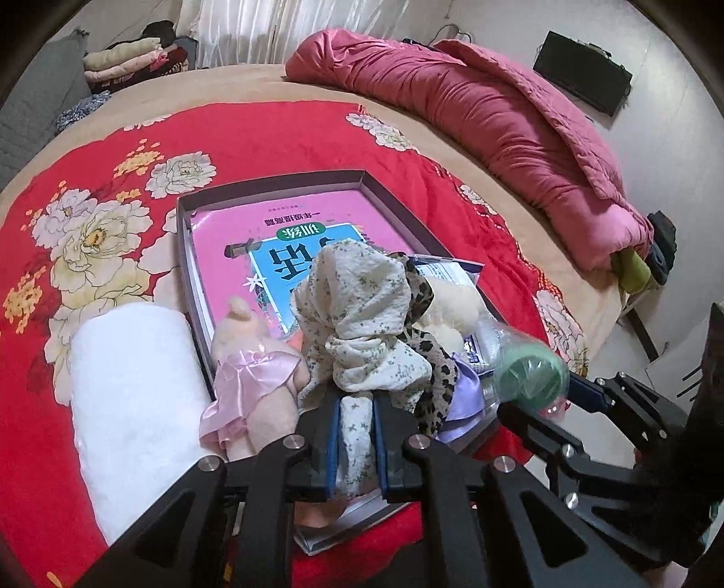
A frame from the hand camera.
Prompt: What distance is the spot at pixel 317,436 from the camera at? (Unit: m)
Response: About 0.082 metres

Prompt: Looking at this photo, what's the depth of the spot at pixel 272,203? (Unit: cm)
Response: About 27.3 centimetres

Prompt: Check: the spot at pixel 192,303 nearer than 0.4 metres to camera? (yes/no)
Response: Yes

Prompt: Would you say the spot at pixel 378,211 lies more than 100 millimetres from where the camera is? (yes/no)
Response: Yes

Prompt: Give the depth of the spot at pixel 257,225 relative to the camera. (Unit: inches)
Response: About 9.9 inches

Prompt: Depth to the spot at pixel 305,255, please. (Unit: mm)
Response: About 245 millimetres

